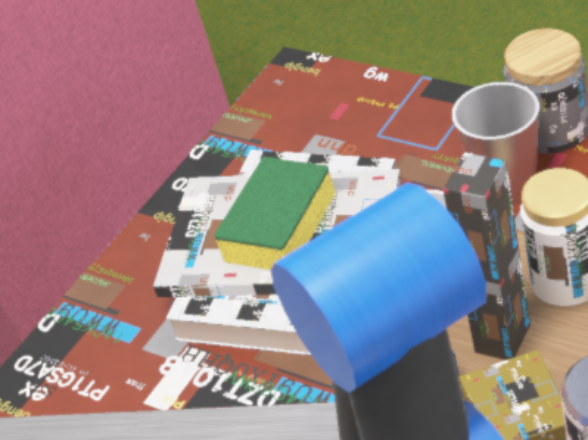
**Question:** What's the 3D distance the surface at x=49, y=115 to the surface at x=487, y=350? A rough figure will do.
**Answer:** 0.8 m

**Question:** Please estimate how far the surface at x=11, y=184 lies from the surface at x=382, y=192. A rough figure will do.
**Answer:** 0.6 m

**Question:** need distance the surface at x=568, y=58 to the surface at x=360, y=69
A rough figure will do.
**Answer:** 0.3 m

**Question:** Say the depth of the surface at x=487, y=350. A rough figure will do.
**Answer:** 1.1 m

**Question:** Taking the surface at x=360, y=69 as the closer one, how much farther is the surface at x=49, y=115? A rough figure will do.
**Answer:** 0.2 m

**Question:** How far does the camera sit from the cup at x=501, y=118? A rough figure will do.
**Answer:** 1.3 m

